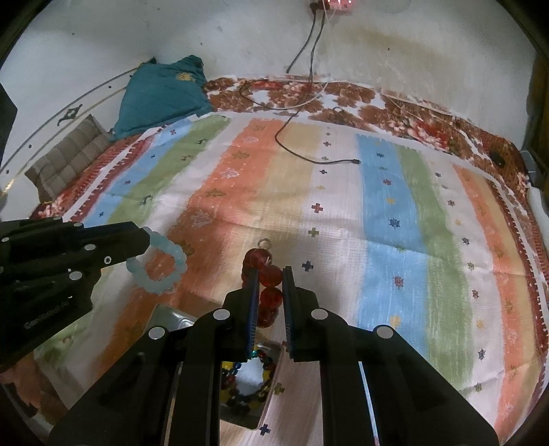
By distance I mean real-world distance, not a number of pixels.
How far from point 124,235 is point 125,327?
20.5 centimetres

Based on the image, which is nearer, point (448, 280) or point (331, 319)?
point (331, 319)

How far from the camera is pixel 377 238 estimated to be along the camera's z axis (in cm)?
30.8

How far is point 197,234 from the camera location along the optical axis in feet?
1.075

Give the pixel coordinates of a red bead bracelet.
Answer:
(267, 291)

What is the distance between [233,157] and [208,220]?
0.611ft

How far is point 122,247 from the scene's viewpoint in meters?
0.105

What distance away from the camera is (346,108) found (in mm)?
638

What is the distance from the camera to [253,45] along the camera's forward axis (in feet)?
2.268

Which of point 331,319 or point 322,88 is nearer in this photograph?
point 331,319

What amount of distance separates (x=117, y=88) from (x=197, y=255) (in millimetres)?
1029

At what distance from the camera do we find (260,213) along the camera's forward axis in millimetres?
354

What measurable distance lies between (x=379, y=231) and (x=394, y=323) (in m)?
0.152

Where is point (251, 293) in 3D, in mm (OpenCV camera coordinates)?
(-10, 32, 93)

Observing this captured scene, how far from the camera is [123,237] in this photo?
0.107 m

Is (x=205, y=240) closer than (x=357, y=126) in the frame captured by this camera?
Yes

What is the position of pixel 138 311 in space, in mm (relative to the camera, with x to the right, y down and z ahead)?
(-189, 121, 231)

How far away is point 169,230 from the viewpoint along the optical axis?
0.329 m
